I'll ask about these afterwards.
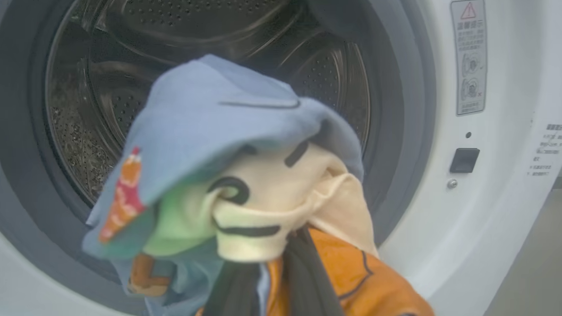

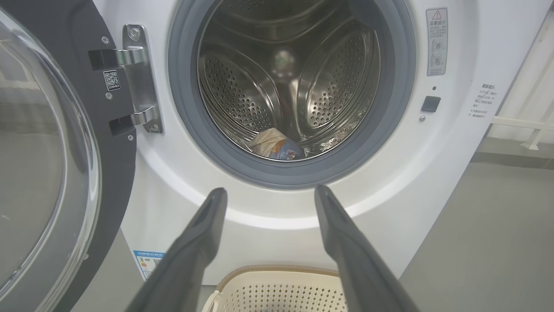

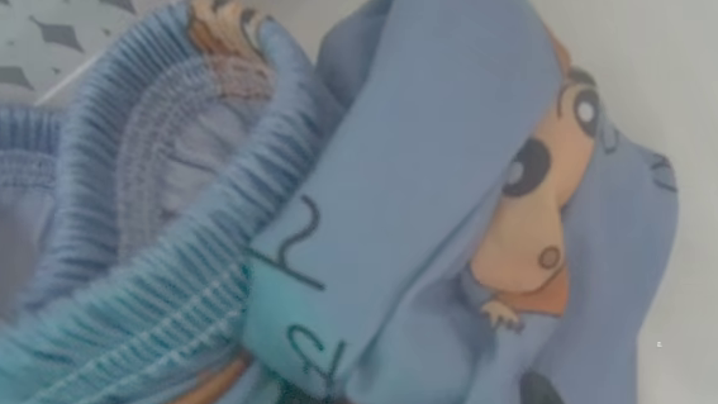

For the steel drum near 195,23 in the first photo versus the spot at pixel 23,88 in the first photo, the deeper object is the steel drum near 195,23 in the first photo.
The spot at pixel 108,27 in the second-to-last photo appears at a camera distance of 26.7 centimetres.
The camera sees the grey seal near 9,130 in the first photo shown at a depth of 16.8 centimetres.
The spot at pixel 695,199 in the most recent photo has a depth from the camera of 14.1 centimetres.
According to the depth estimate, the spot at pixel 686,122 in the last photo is 14.3 centimetres from the camera.
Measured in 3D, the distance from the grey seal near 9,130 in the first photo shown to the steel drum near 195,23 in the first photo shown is 34.9 centimetres.
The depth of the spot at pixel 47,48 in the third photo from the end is 19.7 centimetres.
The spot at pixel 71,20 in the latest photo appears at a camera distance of 13.8 centimetres.
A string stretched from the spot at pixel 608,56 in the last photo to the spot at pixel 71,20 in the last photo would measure 11.5 centimetres.
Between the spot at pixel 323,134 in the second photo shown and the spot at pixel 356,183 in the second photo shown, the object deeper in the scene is the spot at pixel 323,134 in the second photo shown.
